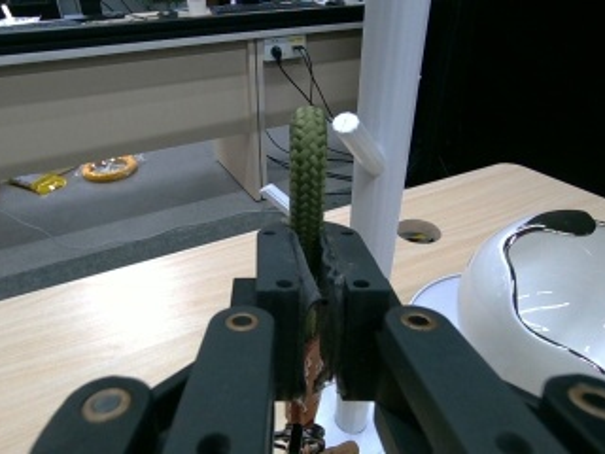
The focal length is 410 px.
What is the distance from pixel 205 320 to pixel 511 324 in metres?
0.230

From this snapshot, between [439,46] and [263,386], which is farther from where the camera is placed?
[439,46]

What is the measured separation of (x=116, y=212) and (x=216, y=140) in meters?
0.669

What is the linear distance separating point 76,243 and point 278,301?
1.707 metres

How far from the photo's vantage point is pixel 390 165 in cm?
15.5

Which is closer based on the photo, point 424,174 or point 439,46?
point 439,46

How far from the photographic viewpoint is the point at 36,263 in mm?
1421

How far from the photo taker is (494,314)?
23.4 centimetres

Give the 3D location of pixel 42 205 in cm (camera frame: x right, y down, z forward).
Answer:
(-118.5, -10.0, 177.7)

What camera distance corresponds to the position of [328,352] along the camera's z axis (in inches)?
3.49

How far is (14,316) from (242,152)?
1527 millimetres

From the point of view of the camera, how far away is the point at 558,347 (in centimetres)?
21.1

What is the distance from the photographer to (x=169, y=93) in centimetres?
141.7

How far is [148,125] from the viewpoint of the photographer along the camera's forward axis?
1.438m

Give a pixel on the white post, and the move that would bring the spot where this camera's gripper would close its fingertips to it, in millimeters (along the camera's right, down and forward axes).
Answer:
[386, 114], offset (28, -46, 30)

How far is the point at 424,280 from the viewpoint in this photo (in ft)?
1.298

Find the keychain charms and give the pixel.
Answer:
[305,426]

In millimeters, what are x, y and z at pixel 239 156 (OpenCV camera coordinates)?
(-296, -328, 1881)
